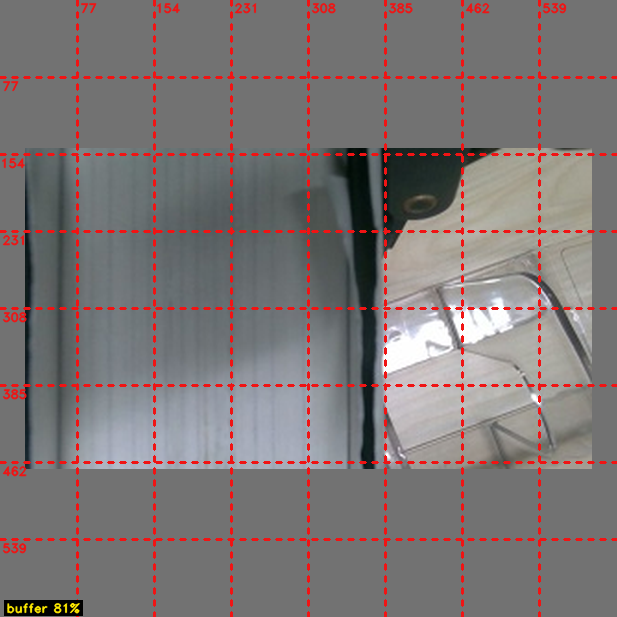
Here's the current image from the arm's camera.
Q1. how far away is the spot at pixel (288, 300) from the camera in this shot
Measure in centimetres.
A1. Roughly 6.8 centimeters from the viewpoint.

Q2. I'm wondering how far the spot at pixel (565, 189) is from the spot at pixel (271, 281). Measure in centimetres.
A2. approx 30.1 centimeters

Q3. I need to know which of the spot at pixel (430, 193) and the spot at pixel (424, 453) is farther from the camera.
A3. My answer is the spot at pixel (424, 453).

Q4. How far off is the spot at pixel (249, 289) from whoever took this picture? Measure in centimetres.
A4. 6.7 centimeters, roughly.

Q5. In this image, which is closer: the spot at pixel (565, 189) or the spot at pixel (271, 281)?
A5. Should be the spot at pixel (271, 281).

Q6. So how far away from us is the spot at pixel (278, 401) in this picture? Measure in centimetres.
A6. Around 6.8 centimeters.

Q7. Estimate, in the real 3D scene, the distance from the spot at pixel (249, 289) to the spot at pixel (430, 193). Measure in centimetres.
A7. 3.6 centimeters

